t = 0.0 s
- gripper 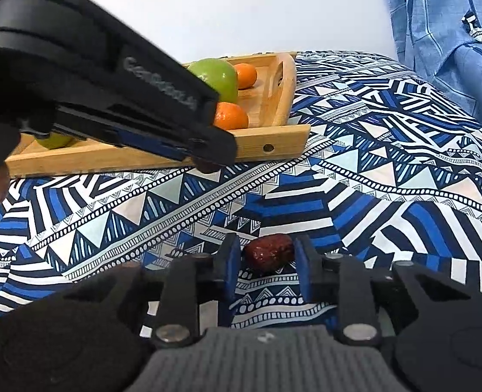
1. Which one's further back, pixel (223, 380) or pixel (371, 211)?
I'd go with pixel (371, 211).
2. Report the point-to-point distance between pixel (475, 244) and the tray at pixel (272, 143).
Around 15.6 centimeters.
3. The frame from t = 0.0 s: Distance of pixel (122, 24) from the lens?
I'd estimate 7.0 centimeters.
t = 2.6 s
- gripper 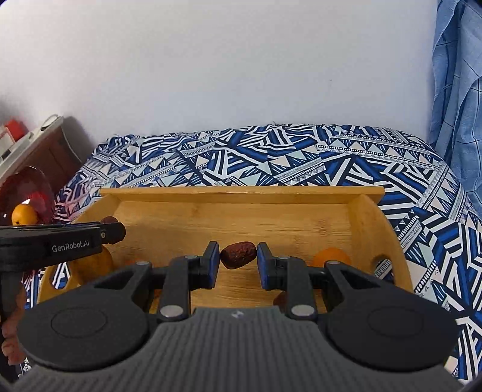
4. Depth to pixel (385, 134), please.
35.8 centimeters or so.
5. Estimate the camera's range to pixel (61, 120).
It's about 47.6 centimeters away.
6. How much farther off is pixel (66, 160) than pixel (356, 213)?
It's 29.9 centimeters farther away.
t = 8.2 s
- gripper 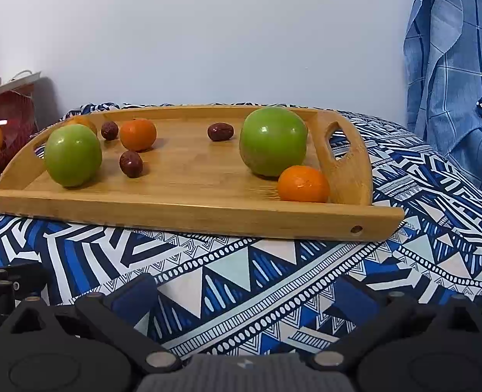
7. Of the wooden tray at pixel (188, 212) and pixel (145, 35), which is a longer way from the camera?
Pixel (145, 35) is more distant.
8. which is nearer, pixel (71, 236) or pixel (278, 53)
Pixel (71, 236) is in front.
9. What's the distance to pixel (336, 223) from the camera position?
Depth: 17.3 centimeters.
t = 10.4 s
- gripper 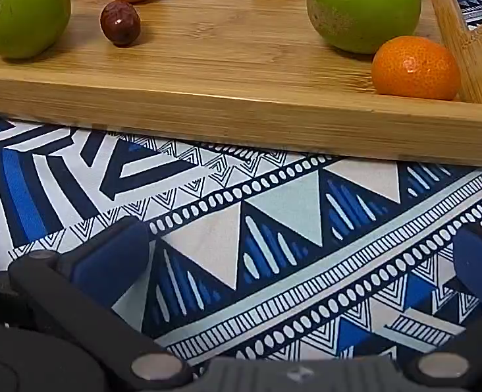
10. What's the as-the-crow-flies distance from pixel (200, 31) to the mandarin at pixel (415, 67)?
approx 13.1 centimeters
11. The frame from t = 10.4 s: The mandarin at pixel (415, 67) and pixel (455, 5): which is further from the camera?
Pixel (455, 5) sits farther back.
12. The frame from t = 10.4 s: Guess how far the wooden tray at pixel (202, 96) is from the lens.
17.9 centimeters, roughly.
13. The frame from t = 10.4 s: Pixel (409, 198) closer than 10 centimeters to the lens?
no
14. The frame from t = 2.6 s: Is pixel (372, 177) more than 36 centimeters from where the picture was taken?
no
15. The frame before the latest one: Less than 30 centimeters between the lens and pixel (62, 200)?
yes
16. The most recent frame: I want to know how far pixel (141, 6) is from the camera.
It's roughly 28.7 centimeters from the lens.
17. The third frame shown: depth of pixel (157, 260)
The camera is 17.6 centimeters from pixel (157, 260).
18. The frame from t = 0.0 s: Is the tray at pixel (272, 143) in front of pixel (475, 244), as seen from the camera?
no
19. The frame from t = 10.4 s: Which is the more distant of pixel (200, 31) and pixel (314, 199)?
Pixel (200, 31) is farther.
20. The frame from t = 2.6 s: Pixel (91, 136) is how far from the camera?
That's 55.8 centimeters.
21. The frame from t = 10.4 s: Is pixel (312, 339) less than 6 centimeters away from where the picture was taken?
no
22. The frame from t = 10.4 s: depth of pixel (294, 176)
Looks like 18.5 centimeters.
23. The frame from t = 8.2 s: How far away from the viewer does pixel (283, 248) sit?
Close to 18.4 centimeters.
